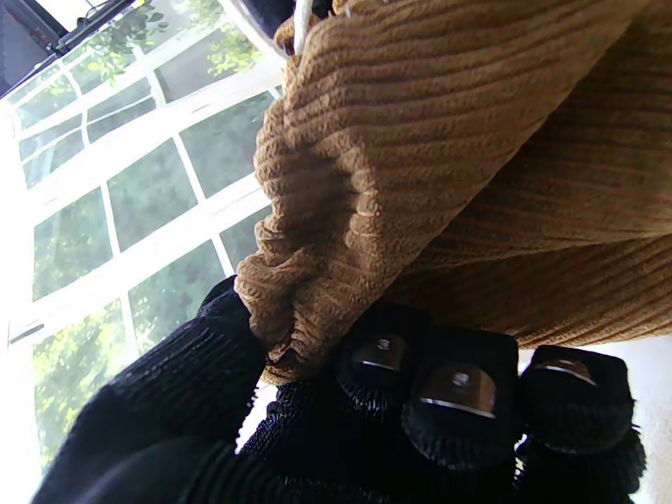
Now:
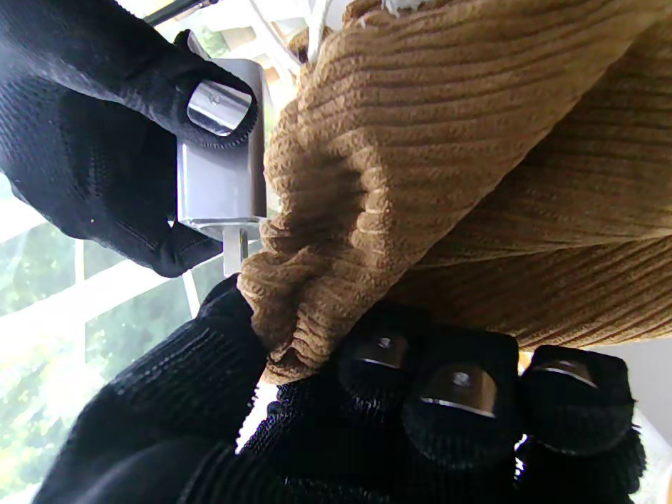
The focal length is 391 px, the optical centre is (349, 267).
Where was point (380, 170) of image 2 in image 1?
moved
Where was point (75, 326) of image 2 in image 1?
[119, 295]
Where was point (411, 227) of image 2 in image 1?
moved
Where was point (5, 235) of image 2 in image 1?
[39, 218]
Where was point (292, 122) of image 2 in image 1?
moved
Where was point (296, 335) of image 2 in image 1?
moved
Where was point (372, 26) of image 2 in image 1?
moved
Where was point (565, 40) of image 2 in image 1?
moved
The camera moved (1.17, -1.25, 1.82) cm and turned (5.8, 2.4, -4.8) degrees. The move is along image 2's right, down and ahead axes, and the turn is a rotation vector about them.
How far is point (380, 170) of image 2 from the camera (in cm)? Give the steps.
Same point in image 1: it moved, so can't triangulate
Depth by eye ≈ 9.0 cm
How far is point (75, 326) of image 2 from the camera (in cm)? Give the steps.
Same point in image 1: (119, 295)
Lens distortion: small
Corrected for the turn = (119, 295) rotated by (-5.8, -2.4, 4.8) degrees = (91, 316)
Shift in x = 91 - 75 = 16 px
Pixels from centre = 91 - 349 = -258 px
Depth = (focal length * move right - pixels from centre * move ahead) / shift = (391 * 1.17 - (-258) * 1.82) / 16 = (457.47 - (-469.56)) / 16 = 927.03 / 16 = 57.9 cm
